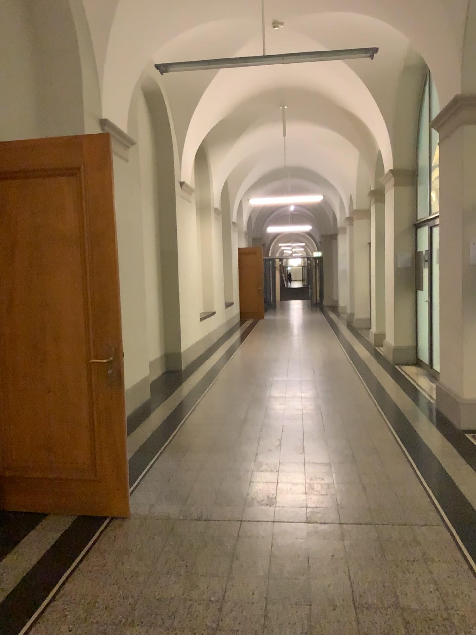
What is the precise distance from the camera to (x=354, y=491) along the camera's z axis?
11.8 feet

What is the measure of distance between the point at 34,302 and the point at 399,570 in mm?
2582

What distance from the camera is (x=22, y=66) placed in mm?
4504

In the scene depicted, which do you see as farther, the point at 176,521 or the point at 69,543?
the point at 176,521

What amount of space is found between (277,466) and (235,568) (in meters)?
1.42

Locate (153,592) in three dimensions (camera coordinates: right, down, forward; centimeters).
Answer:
(-41, 132, 253)

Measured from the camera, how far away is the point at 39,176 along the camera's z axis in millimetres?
3270

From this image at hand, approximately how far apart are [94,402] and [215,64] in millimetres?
2499

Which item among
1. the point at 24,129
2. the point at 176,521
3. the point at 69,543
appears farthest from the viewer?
the point at 24,129

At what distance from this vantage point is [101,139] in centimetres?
318

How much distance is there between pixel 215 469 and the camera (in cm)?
410

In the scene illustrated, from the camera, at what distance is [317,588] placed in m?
2.54

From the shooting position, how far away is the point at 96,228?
3.20 metres

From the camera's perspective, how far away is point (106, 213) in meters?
3.20

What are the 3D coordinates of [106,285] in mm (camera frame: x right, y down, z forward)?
(-803, -184, 3219)

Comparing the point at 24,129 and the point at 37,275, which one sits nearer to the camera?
the point at 37,275

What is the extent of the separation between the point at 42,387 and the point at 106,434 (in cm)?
53

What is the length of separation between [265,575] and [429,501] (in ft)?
4.43

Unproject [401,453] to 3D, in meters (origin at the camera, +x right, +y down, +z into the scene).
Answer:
(1.31, 1.11, 4.27)

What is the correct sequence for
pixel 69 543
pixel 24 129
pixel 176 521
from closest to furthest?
pixel 69 543, pixel 176 521, pixel 24 129

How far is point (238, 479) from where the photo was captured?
153 inches

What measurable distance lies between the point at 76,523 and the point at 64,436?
20.9 inches
